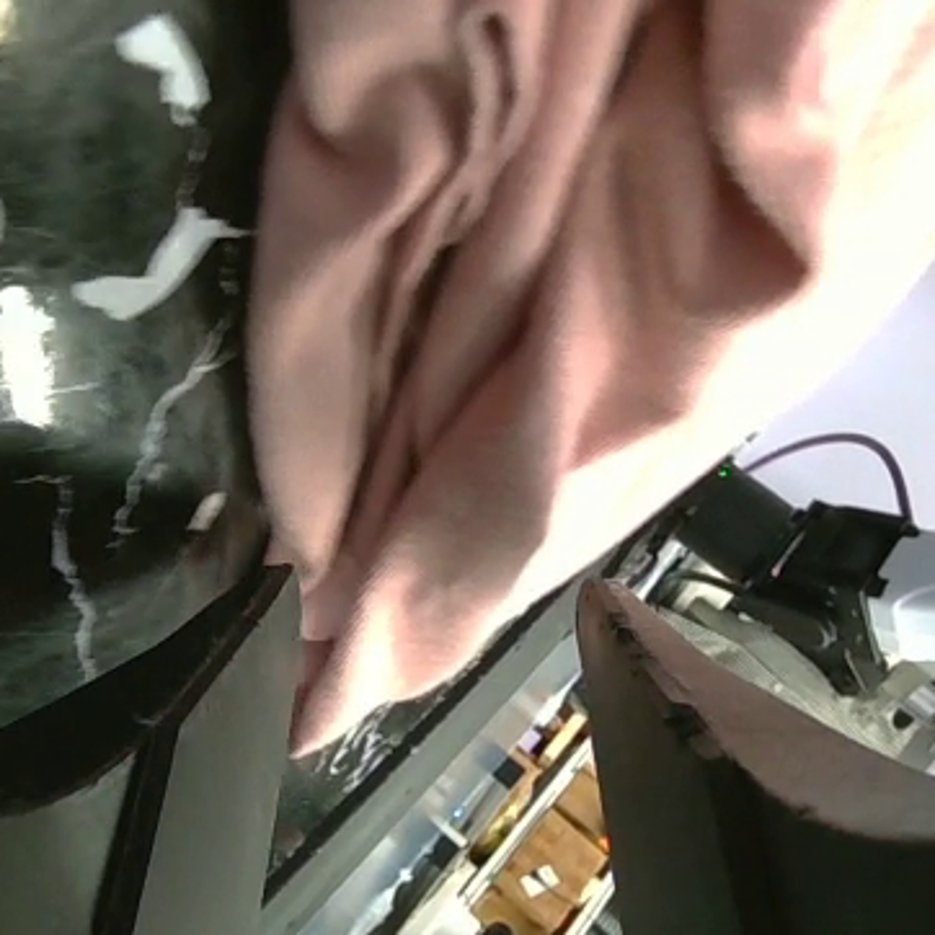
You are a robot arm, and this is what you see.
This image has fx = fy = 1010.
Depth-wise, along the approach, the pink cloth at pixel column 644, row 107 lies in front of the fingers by 6 millimeters.
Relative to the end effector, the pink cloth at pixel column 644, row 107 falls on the right.
